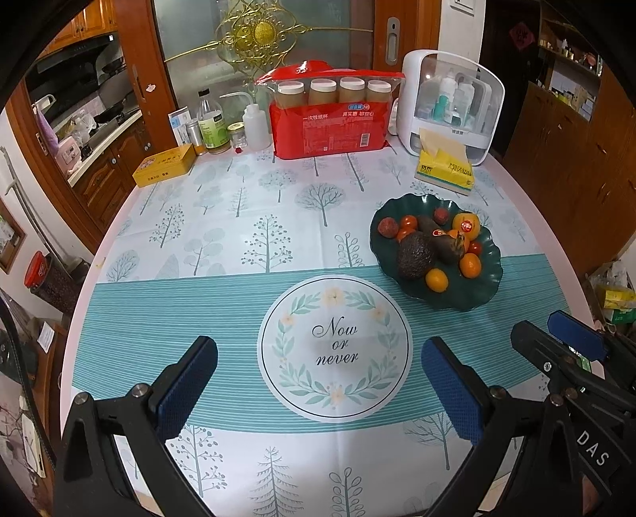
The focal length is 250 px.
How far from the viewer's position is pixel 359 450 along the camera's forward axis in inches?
8.71

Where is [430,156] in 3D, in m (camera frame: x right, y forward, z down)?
(0.248, 0.450, -0.245)

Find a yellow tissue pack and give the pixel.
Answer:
(443, 169)

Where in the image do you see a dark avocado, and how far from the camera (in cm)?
[414,255], 30.9 cm

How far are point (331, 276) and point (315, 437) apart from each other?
0.723ft

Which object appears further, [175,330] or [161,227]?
[161,227]

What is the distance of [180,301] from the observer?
33.8 centimetres

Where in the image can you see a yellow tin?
(165, 165)

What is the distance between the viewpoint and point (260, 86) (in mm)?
375

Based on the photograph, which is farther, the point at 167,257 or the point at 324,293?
the point at 167,257

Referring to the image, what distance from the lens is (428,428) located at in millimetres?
227

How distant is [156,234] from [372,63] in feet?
2.310

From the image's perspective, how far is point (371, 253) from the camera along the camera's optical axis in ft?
1.232

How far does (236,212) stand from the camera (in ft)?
1.452

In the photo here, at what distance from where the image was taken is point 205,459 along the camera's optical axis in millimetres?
211

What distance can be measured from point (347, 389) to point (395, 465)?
117mm

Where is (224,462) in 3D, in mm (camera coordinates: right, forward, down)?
(-111, 211, 232)

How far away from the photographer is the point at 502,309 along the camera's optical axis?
1.006 ft

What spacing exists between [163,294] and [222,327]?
13.0cm

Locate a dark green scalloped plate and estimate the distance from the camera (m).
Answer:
[484,286], 0.310 m
